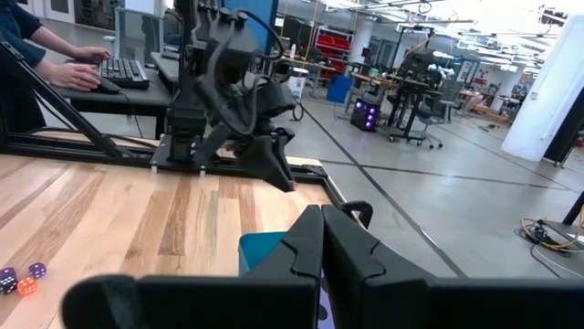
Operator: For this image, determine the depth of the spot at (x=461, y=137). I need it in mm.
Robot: 5564 millimeters
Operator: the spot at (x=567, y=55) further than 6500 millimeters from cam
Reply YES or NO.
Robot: NO
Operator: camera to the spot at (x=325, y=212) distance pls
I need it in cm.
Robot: 9.7 centimeters
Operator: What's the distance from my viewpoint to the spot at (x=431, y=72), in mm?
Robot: 4281 millimeters
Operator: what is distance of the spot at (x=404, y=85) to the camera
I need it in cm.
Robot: 442.9 centimeters
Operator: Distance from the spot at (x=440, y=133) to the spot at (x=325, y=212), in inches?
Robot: 242.1 inches
